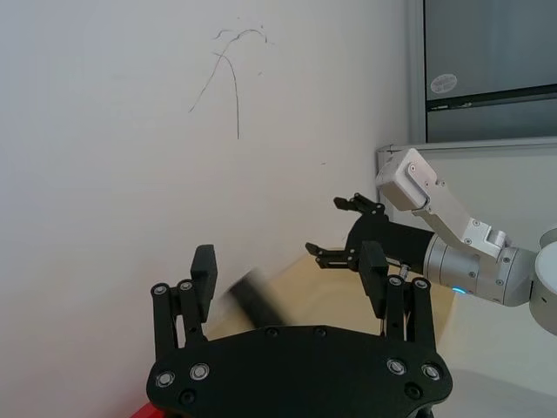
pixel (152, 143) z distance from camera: 346 mm
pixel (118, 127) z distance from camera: 315 mm
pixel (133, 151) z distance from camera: 330 mm
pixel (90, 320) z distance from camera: 319 mm
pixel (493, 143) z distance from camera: 710 mm
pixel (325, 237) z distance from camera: 667 mm
